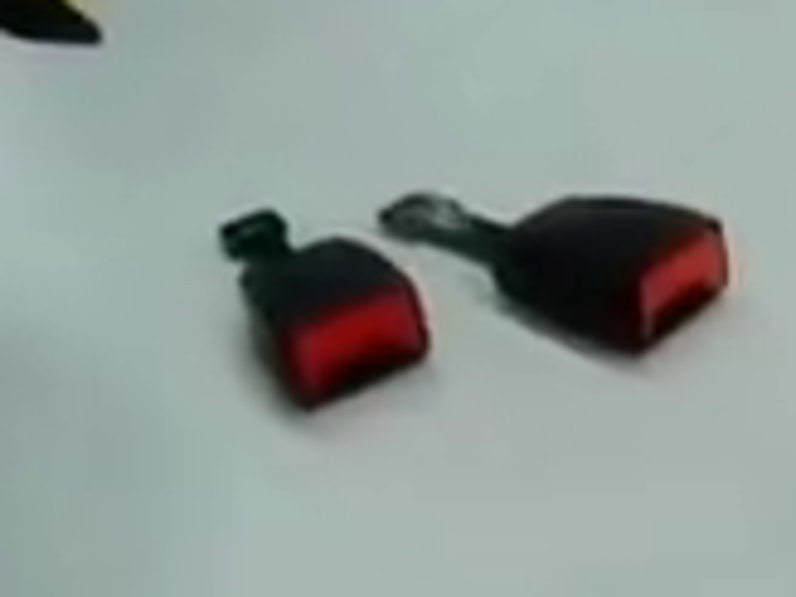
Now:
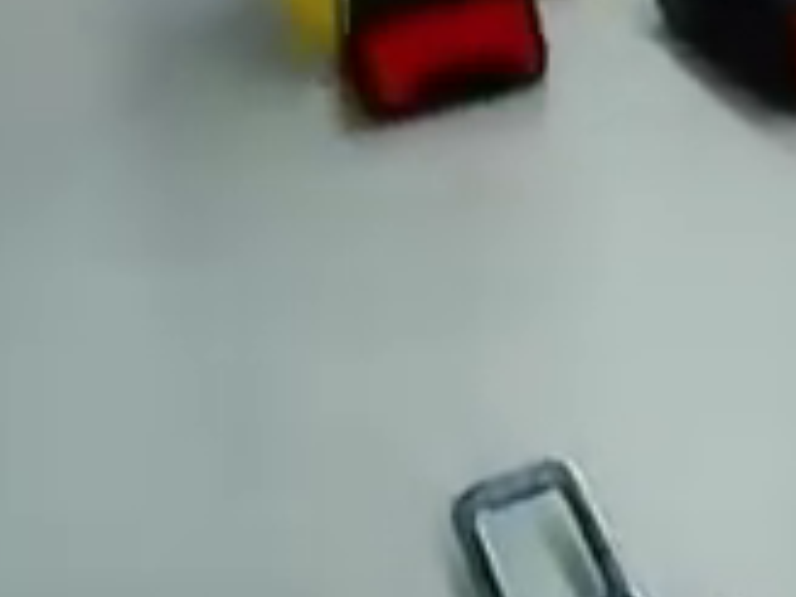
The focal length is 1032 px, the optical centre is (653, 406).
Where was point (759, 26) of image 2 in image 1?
[592, 288]
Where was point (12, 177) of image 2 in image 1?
out of view
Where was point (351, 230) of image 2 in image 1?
[315, 493]
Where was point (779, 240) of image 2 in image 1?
[654, 443]
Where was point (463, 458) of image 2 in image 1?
out of view
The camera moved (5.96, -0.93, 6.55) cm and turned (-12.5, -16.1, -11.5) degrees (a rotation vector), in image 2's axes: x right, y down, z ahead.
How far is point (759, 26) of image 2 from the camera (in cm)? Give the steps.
Match in image 1: (592, 288)
Lens distortion: too large to triangulate
Depth ≈ 23.6 cm
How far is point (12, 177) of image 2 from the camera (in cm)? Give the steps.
Match in image 1: out of view, so can't triangulate
Depth ≈ 28.2 cm
